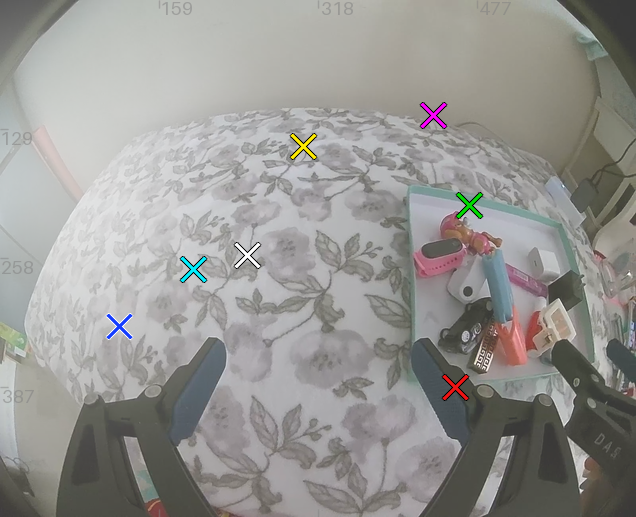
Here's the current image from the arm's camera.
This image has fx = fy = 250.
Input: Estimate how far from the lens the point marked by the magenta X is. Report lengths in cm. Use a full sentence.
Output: Measured from the camera, the point marked by the magenta X is 42.6 cm away.
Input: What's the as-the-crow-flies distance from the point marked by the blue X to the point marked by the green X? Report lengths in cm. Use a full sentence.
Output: The Euclidean distance from the point marked by the blue X to the point marked by the green X measures 50.4 cm.
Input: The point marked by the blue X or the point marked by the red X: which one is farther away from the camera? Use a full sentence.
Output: Comparing how far the point marked by the blue X and the point marked by the red X are from the camera, the farther is the point marked by the blue X.
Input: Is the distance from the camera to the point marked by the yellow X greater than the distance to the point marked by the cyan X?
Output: yes
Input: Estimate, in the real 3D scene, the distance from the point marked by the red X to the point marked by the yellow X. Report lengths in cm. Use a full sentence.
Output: In the real scene, the point marked by the red X and the point marked by the yellow X are separated by 40.7 cm, point to point.
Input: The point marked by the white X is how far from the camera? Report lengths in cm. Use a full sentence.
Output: From the lens, the point marked by the white X is about 28.3 cm away.
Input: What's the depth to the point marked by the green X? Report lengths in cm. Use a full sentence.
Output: The depth of the point marked by the green X is 27.9 cm.
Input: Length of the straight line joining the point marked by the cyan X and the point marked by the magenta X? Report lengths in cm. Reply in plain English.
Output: Straight-line distance, the point marked by the cyan X to the point marked by the magenta X: 57.0 cm.
